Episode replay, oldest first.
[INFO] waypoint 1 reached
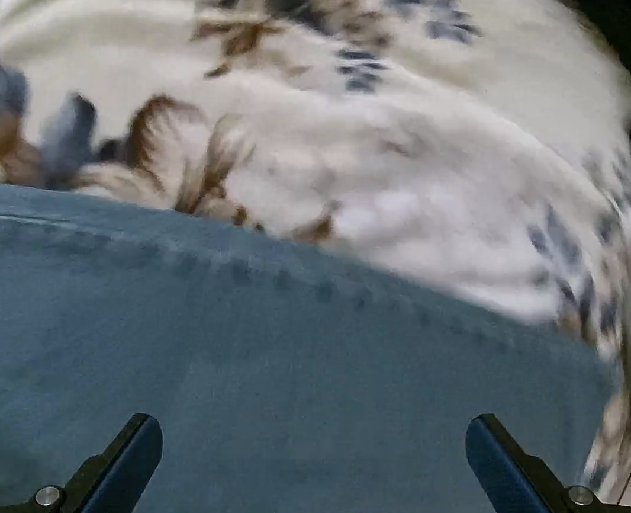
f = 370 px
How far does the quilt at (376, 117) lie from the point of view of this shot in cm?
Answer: 13.3
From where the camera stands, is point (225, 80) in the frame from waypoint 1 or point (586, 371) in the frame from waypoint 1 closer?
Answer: point (225, 80) in the frame from waypoint 1
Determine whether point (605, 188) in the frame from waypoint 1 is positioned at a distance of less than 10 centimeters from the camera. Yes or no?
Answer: no
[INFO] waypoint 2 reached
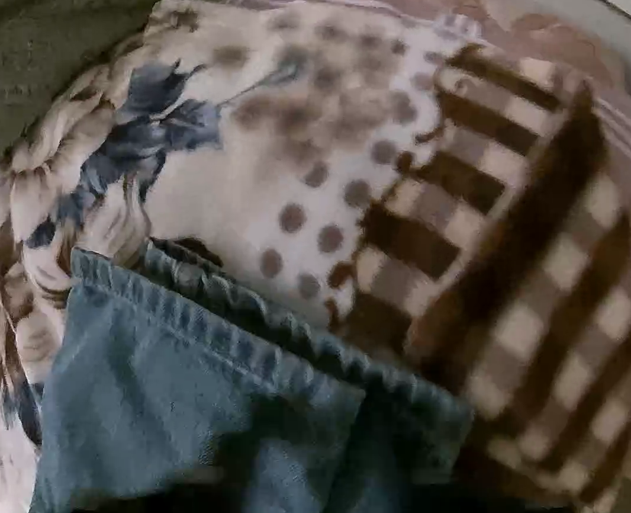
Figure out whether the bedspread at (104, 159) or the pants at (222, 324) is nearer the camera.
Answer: pants
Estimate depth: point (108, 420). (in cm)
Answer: 9.0
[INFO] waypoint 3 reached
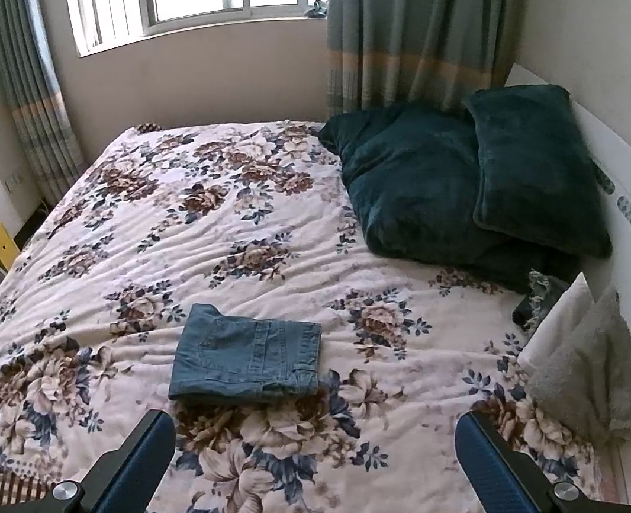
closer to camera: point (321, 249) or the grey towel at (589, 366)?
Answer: grey towel at (589, 366)
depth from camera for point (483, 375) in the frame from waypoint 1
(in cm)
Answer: 14.2
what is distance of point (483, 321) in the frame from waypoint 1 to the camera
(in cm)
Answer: 14.3
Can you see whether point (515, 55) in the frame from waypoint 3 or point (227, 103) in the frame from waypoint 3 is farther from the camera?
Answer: point (227, 103) in the frame from waypoint 3
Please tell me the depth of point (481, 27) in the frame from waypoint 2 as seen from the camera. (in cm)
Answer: 10.9
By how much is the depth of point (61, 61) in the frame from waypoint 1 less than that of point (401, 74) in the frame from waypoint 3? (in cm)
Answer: 148.4
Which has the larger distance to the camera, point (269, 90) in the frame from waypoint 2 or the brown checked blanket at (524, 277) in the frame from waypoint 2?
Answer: point (269, 90) in the frame from waypoint 2
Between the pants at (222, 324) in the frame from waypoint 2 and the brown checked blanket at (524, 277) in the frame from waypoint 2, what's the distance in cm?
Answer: 8.4
